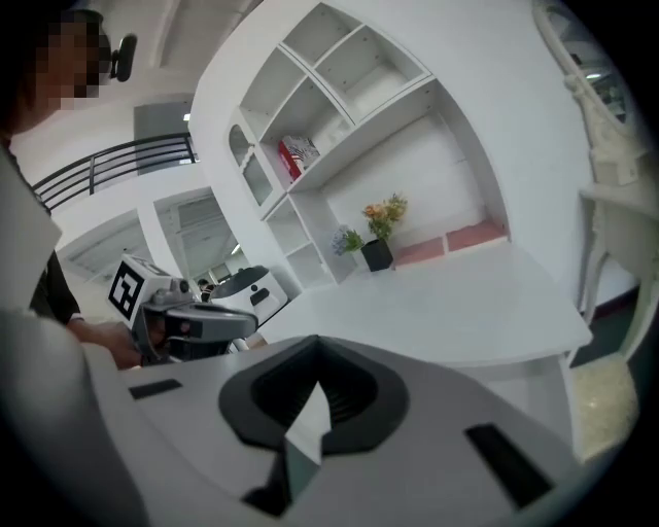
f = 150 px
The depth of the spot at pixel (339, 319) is 46.8 centimetres.
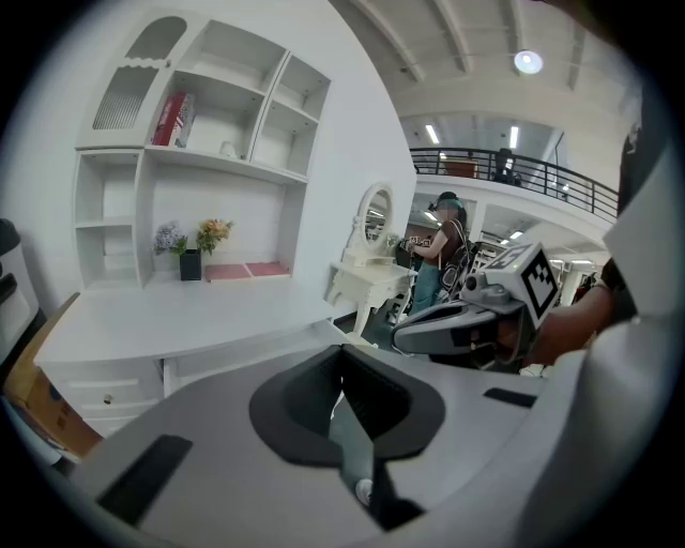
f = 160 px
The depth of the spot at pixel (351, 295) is 129.4 centimetres.
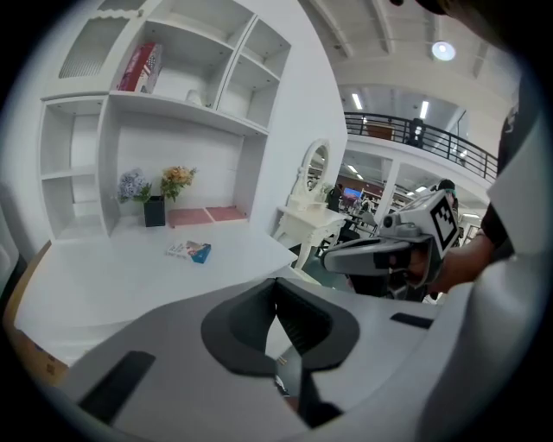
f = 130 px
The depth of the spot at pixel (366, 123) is 319.8 centimetres.
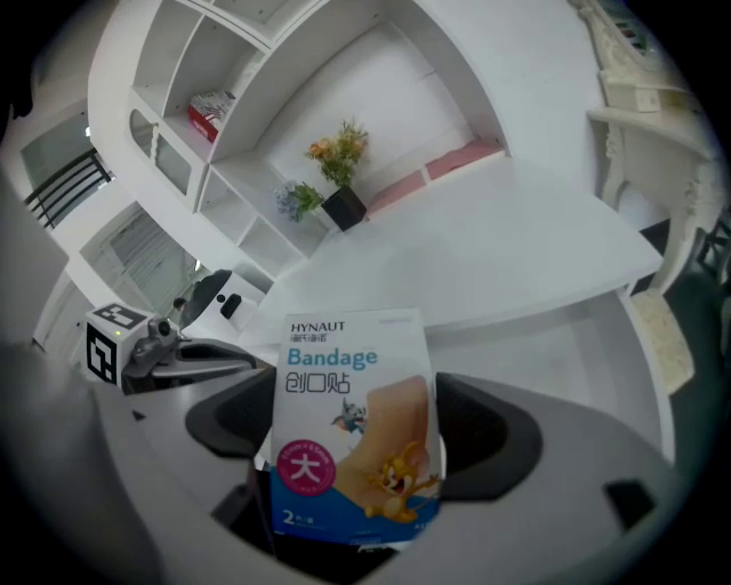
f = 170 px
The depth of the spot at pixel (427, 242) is 25.8 centimetres.
